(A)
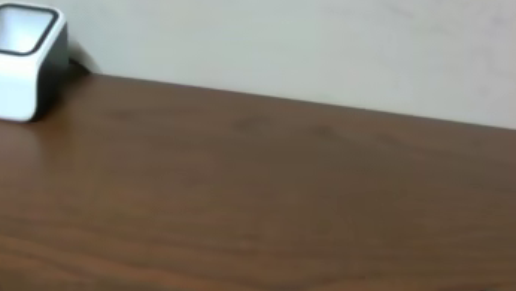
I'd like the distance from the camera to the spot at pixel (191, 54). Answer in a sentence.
From where the picture was taken, the spot at pixel (191, 54) is about 594 mm away.
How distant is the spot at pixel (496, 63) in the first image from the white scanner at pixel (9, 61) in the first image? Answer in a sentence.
Measured point to point, the white scanner at pixel (9, 61) in the first image and the spot at pixel (496, 63) in the first image are 542 mm apart.
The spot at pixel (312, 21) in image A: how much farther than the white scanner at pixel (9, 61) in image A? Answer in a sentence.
The extra depth of the spot at pixel (312, 21) in image A over the white scanner at pixel (9, 61) in image A is 131 mm.
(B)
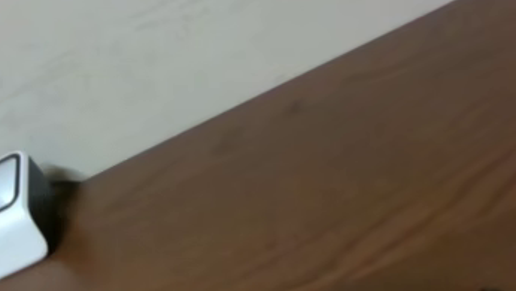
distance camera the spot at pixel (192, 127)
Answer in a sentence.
Relative to the camera, the spot at pixel (192, 127) sits at a depth of 625 mm.
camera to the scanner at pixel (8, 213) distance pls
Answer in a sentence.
The picture puts the scanner at pixel (8, 213) at a depth of 475 mm.
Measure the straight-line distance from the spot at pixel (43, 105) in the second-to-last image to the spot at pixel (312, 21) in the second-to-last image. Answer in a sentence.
The actual distance between the spot at pixel (43, 105) in the second-to-last image and the spot at pixel (312, 21) in the second-to-last image is close to 315 mm.
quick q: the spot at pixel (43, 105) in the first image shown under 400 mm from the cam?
nope
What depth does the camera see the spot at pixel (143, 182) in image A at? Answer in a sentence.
The distance from the camera to the spot at pixel (143, 182) in image A is 414 mm.
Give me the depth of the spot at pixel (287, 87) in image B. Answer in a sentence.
In camera coordinates, the spot at pixel (287, 87) in image B has a depth of 621 mm.
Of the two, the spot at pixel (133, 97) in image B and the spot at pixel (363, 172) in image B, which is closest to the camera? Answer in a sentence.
Between the spot at pixel (133, 97) in image B and the spot at pixel (363, 172) in image B, the one that comes first in depth is the spot at pixel (363, 172) in image B.
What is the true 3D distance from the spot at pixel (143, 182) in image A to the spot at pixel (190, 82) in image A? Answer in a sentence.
The straight-line distance between the spot at pixel (143, 182) in image A and the spot at pixel (190, 82) in image A is 227 mm.
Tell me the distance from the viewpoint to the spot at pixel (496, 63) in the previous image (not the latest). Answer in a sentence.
The spot at pixel (496, 63) in the previous image (not the latest) has a depth from the camera of 602 mm.
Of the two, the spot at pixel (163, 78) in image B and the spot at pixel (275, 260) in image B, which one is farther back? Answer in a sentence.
From the camera's viewpoint, the farther of the spot at pixel (163, 78) in image B and the spot at pixel (275, 260) in image B is the spot at pixel (163, 78) in image B.
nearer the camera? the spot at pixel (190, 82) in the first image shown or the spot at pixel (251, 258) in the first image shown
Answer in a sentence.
When the spot at pixel (190, 82) in the first image shown and the spot at pixel (251, 258) in the first image shown are compared by distance to the camera, the closer is the spot at pixel (251, 258) in the first image shown.
